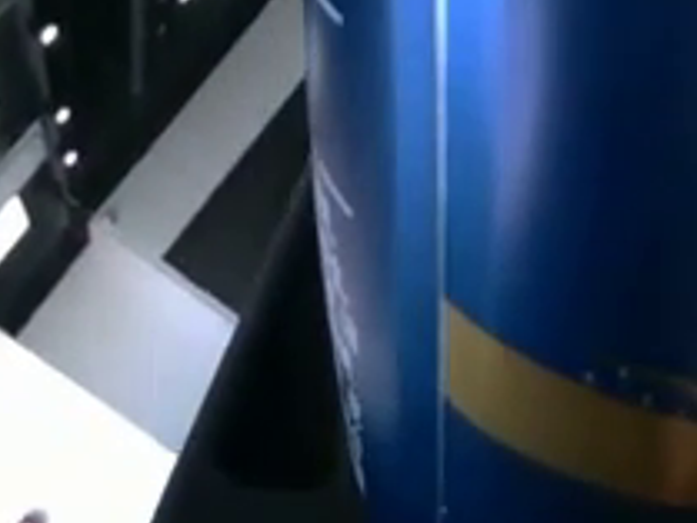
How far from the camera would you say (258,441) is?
0.280 feet

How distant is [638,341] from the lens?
60 millimetres

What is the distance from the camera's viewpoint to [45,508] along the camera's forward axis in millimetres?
4077

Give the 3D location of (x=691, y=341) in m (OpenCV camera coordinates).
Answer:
(0.019, 0.004, 0.060)

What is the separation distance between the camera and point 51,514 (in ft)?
13.368

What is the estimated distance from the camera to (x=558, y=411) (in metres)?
0.062

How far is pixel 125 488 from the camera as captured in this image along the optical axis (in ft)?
13.560

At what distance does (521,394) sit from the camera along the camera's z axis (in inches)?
2.44

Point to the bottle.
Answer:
(591, 101)

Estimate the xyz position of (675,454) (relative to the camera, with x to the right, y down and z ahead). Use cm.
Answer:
(2.0, 1.2, 6.5)

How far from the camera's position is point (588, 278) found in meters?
0.058
